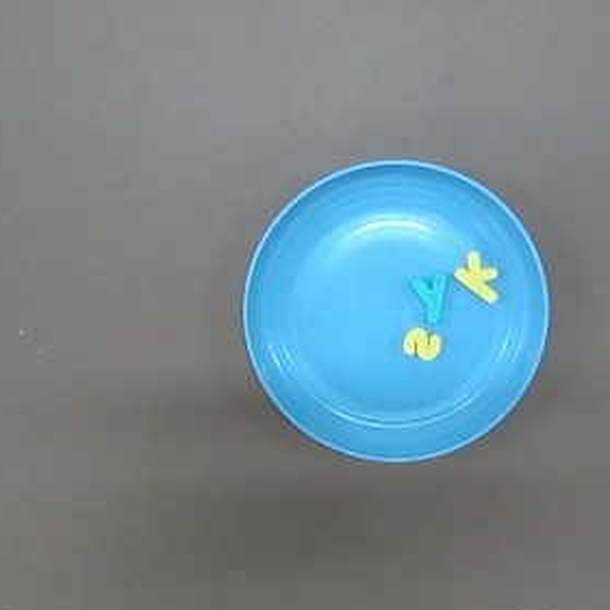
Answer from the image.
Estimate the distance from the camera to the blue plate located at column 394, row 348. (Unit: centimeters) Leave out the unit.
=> 56.6
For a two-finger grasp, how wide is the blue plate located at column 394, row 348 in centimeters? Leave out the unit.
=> 19.7
